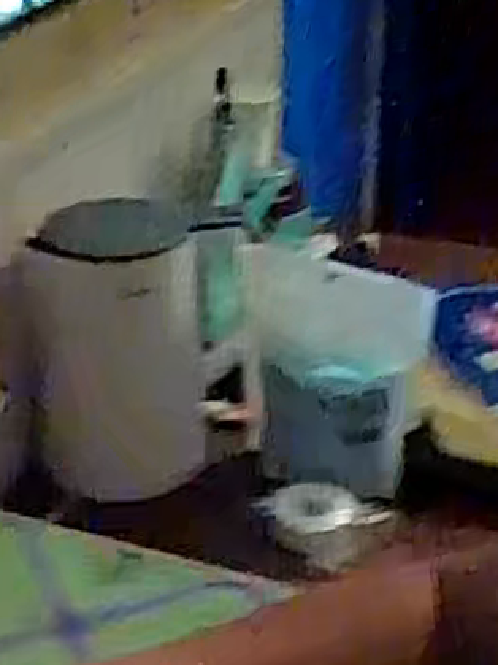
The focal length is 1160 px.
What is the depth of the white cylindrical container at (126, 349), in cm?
103.8
